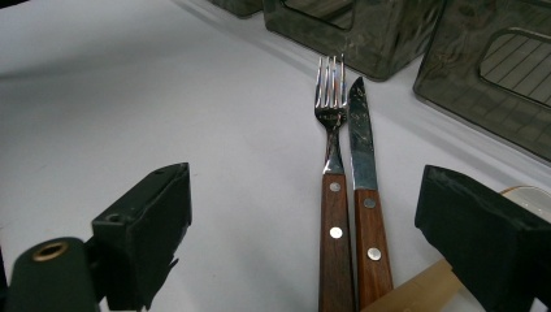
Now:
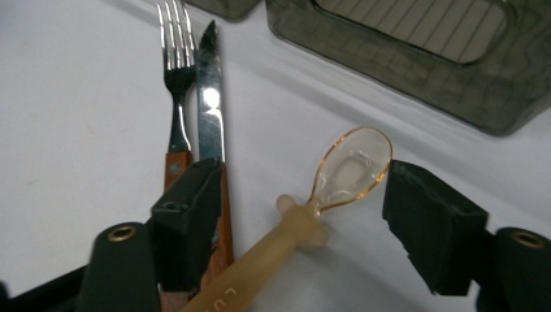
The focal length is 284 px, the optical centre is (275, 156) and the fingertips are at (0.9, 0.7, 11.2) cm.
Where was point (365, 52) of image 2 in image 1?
[514, 121]
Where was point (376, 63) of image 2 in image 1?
[524, 132]
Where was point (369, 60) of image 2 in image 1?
[517, 129]
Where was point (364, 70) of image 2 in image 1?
[511, 138]
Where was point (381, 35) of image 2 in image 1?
[548, 108]
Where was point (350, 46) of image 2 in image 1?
[495, 114]
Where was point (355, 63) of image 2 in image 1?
[501, 130]
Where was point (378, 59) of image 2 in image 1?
[527, 129]
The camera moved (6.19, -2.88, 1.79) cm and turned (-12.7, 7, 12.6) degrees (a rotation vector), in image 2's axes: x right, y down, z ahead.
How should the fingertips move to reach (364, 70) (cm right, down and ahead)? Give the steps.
Same point in image 1: (511, 138)
Lens distortion: small
Without the rotation = (511, 138) rotated by (12.7, -7, -12.6) degrees = (453, 31)
Shift in x = 453 - 364 = 89 px
Pixels from centre = 453 - 275 = 178 px
Depth = (focal length * move right - pixels from centre * move ahead) / shift = (284 * 6.19 - 178 * 1.79) / 89 = (1757.96 - 318.62) / 89 = 1439.34 / 89 = 16.2 cm
Right of the camera = (x - centre x) * depth / focal length = (364 - 275) * 16.2 / 284 = 5.1 cm
Down from the camera = (y - centre y) * depth / focal length = (70 - 156) * 16.2 / 284 = -4.9 cm
From the fingertips = (right, down, depth) - fingertips = (5.1, -4.9, 16.2) - (0.9, 0.7, 11.2) = (4.2, -5.6, 5.0) cm
Between the fingers? no
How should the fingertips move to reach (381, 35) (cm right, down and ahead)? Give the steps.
Same point in image 1: (548, 108)
Lens distortion: small
Without the rotation = (548, 108) rotated by (12.7, -7, -12.6) degrees = (484, -7)
Shift in x = 484 - 381 = 103 px
Pixels from centre = 484 - 275 = 209 px
Depth = (focal length * move right - pixels from centre * move ahead) / shift = (284 * 6.19 - 209 * 1.79) / 103 = (1757.96 - 374.11) / 103 = 1383.85 / 103 = 13.4 cm
Right of the camera = (x - centre x) * depth / focal length = (381 - 275) * 13.4 / 284 = 5.0 cm
Down from the camera = (y - centre y) * depth / focal length = (35 - 156) * 13.4 / 284 = -5.7 cm
From the fingertips = (right, down, depth) - fingertips = (5.0, -5.7, 13.4) - (0.9, 0.7, 11.2) = (4.1, -6.4, 2.2) cm
Between the fingers? no
